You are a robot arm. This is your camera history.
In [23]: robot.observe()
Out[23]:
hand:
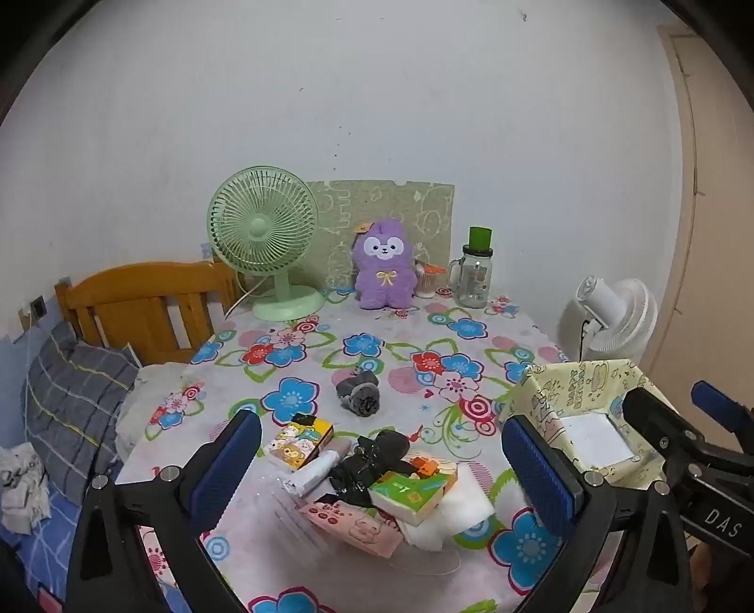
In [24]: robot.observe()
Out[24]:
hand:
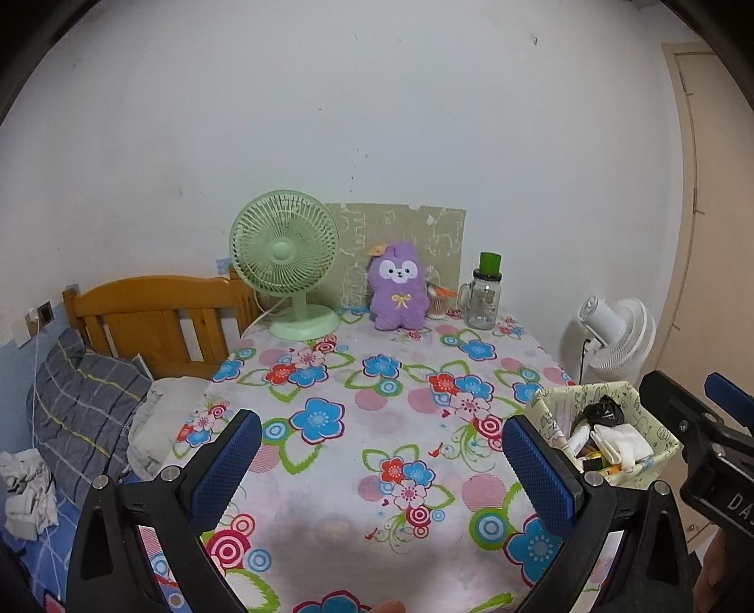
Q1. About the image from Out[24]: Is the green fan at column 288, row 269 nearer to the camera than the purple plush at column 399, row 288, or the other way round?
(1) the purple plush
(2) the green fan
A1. 2

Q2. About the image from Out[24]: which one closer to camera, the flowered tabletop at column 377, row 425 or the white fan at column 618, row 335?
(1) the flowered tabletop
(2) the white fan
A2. 1

